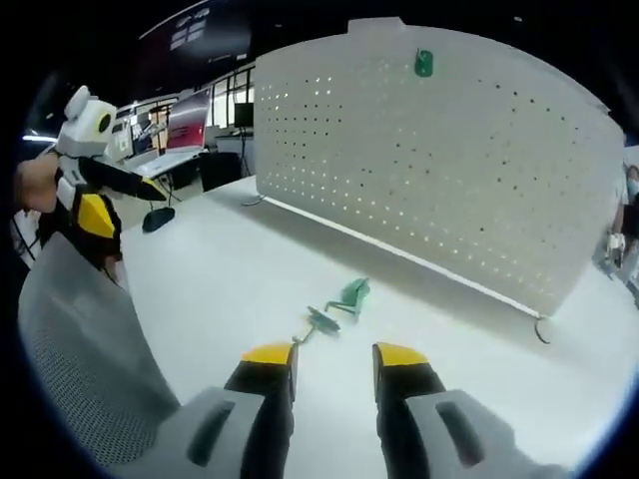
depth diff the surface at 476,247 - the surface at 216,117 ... -150 inches
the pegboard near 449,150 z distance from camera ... 9 inches
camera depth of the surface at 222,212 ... 18 inches
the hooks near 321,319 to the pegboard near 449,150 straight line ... 11 inches
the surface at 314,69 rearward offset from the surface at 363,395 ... 4 inches
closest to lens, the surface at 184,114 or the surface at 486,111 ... the surface at 486,111
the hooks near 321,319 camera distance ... 9 inches
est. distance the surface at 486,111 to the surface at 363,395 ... 14 inches
